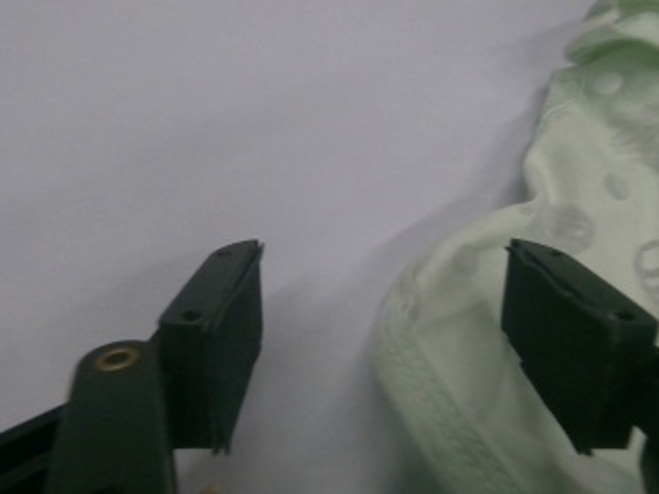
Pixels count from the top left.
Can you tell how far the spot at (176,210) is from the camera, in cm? 13.3cm.
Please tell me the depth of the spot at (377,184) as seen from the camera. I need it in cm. 14.7cm.
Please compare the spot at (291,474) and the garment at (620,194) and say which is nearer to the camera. The spot at (291,474).
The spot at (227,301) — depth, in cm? 6.9cm.
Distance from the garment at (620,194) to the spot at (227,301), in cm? 14.4cm.
